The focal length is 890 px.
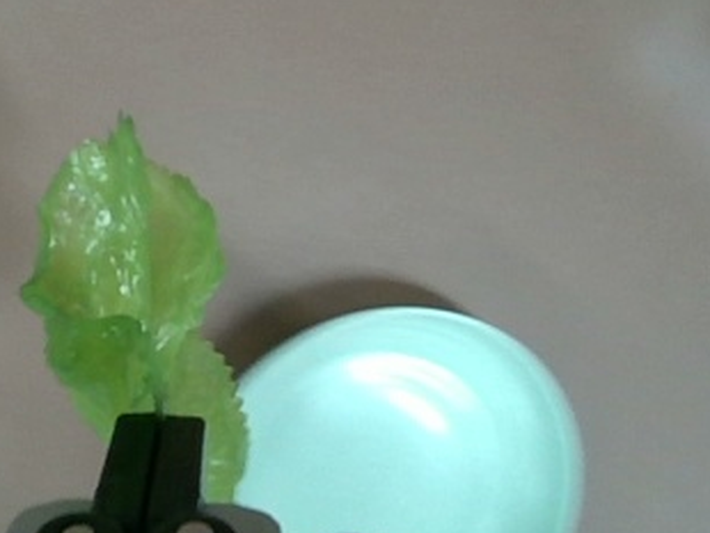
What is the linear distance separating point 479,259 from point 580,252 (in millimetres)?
56

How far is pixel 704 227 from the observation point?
19.50 inches

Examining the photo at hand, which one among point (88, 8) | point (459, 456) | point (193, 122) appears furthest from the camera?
point (459, 456)

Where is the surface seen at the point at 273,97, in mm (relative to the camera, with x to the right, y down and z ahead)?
(-36, -75, 387)

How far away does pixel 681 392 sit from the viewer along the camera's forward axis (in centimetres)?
51.6

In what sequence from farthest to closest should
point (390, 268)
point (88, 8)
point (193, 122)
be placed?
point (390, 268) → point (193, 122) → point (88, 8)

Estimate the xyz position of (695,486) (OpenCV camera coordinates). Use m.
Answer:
(0.183, 0.118, 0.536)

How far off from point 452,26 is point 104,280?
29.0cm

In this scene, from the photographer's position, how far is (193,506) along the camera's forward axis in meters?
0.13

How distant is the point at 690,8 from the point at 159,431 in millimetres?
398

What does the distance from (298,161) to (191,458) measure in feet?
0.87

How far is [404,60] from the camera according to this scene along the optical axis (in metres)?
0.41

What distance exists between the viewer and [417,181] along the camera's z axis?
425 millimetres

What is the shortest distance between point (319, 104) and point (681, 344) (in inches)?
9.61

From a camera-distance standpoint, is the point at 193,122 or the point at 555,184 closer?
the point at 193,122

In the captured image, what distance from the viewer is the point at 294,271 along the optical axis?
1.352ft

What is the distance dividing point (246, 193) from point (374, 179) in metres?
0.06

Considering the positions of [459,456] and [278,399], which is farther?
[459,456]

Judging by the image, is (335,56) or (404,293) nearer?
(335,56)

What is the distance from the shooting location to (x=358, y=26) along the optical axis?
1.294 ft

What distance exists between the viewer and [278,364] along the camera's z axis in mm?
399

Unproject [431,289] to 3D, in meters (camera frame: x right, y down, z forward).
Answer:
(0.035, 0.010, 0.442)

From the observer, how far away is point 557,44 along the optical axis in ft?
1.43
